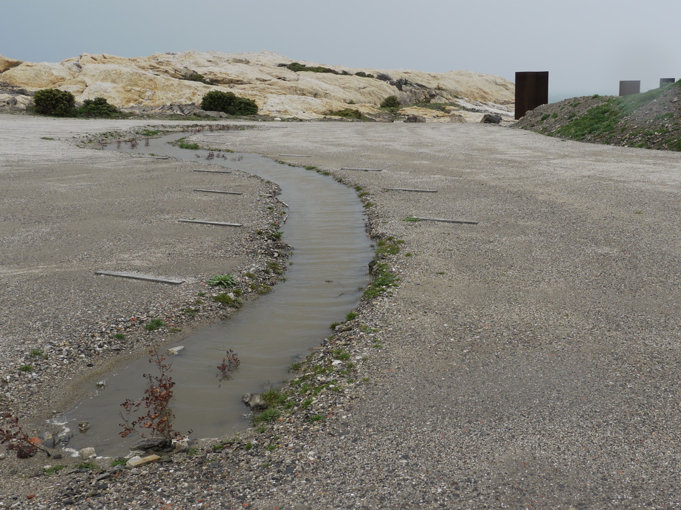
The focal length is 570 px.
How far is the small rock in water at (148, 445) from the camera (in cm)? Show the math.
Edges: (131, 447), (171, 445)
Physical span ≈ 31.7 cm
Span in pixels = √((171 - 131)² + (447 - 445)²) = 40 px
Distance from the camera = focal length × physical span / span in pixels = 570 × 31.7 / 40 = 451.7 cm
